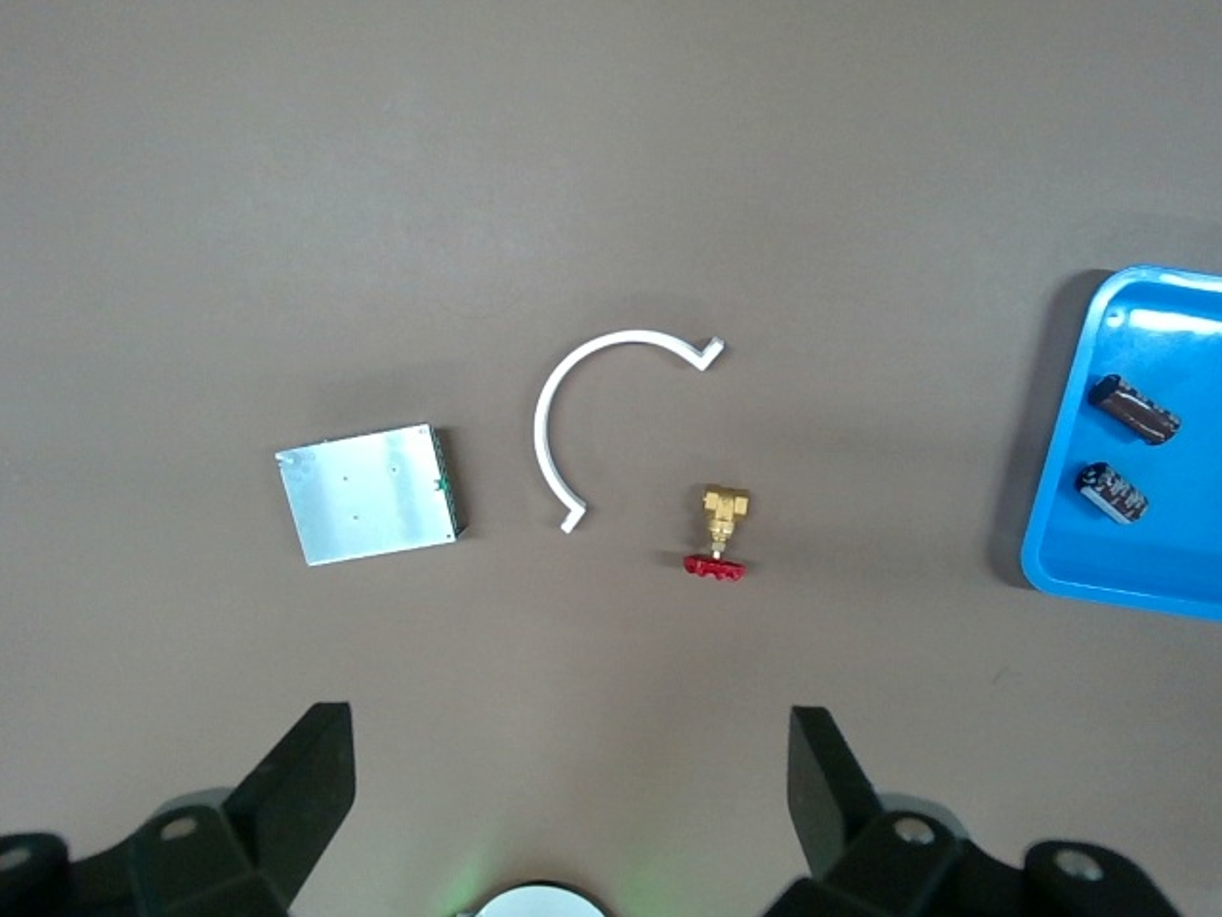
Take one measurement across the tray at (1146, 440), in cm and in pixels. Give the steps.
Physical size ≈ 26.5 cm
Edges: (1121, 272), (1121, 604)
Size in pixels = 604 - 272 = 332 px
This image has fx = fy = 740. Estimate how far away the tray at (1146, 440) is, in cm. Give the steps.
Distance from the camera = focal length * physical size / size in pixels = 740 * 26.5 / 332 = 59.1 cm
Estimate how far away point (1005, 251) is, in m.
0.574
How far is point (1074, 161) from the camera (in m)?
0.558
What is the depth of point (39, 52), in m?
0.572
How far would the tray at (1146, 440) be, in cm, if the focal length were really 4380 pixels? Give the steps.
Distance from the camera = focal length * physical size / size in pixels = 4380 * 26.5 / 332 = 349.6 cm
